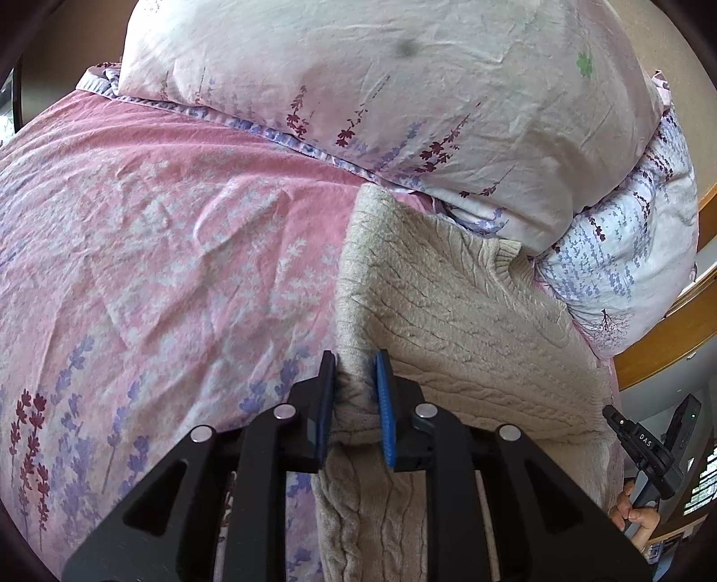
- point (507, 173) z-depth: 7.0 inches
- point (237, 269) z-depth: 5.0 inches
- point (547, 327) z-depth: 10.2 inches
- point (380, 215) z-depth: 6.3 inches
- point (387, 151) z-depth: 7.1 inches
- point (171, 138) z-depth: 5.6 inches
